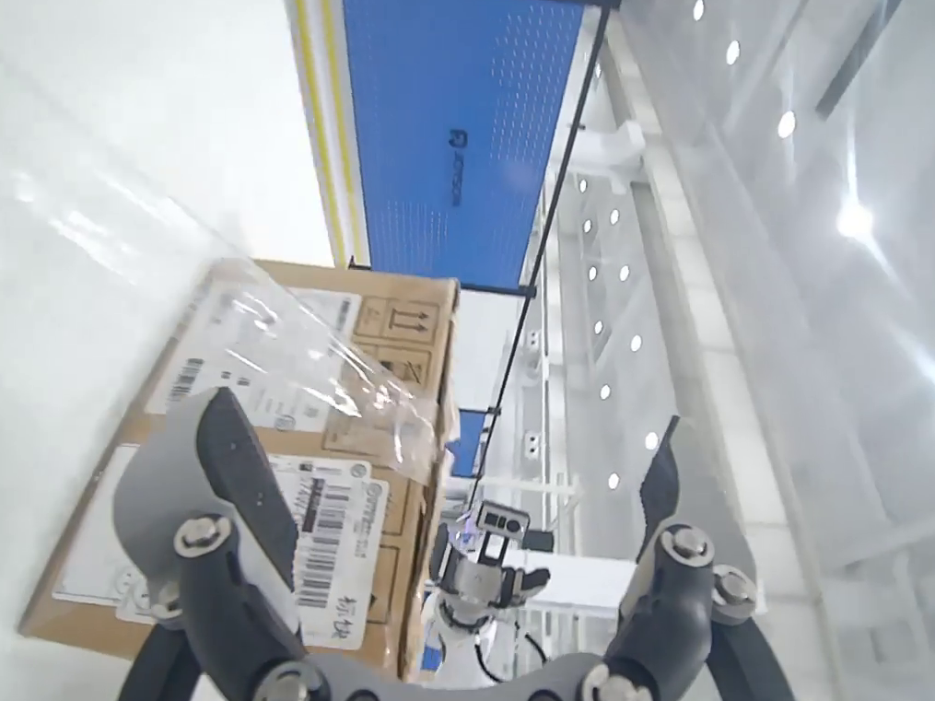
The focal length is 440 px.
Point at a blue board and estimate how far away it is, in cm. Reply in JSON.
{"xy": [456, 76], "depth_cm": 181.2}
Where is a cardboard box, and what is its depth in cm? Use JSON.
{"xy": [87, 603], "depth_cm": 18.1}
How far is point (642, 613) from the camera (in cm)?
7.3
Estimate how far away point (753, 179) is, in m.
6.811
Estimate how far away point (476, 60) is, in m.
1.756
